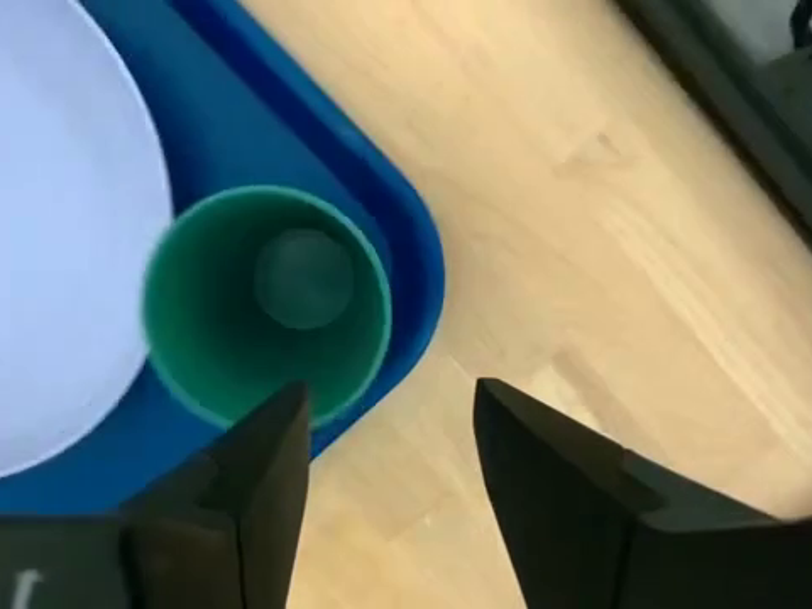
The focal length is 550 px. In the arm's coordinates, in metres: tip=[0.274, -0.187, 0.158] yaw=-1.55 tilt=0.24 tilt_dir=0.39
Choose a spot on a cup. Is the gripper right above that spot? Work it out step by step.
Cup: at (264, 293)
Spot straight below the gripper: (389, 337)
Gap right in the picture ≈ -0.060 m
Gap up in the picture ≈ 0.002 m
Picture right, in the arm's axes = (cos(yaw), sin(yaw)) = (cos(-1.55), sin(-1.55)) = (0.021, -1.000)
Picture up, in the arm's axes = (-sin(yaw), cos(yaw)) = (1.000, 0.021)
Move = gap right × picture right + gap up × picture up = -0.060 × (0.021, -1.000) + 0.002 × (1.000, 0.021) = (0.001, 0.060) m
Target = tip + move = (0.274, -0.187) + (0.001, 0.060) = (0.275, -0.127) m
Distance to move = √(0.001² + 0.060²) = 0.060 m
Lined up (within 0.02 m)? 0.060 ≥ 0.02, so no
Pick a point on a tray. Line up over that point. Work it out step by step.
Tray: at (254, 129)
Spot straight below the gripper: (389, 337)
Gap right in the picture ≈ -0.064 m
Gap up in the picture ≈ 0.080 m
Picture right, in the arm's axes = (cos(yaw), sin(yaw)) = (cos(-1.55), sin(-1.55)) = (0.021, -1.000)
Picture up, in the arm's axes = (-sin(yaw), cos(yaw)) = (1.000, 0.021)
Move = gap right × picture right + gap up × picture up = -0.064 × (0.021, -1.000) + 0.080 × (1.000, 0.021) = (0.079, 0.066) m
Target = tip + move = (0.274, -0.187) + (0.079, 0.066) = (0.353, -0.121) m
Distance to move = √(0.079² + 0.066²) = 0.103 m
Lined up to begin with (within 0.02 m)? 0.103 ≥ 0.02, so no
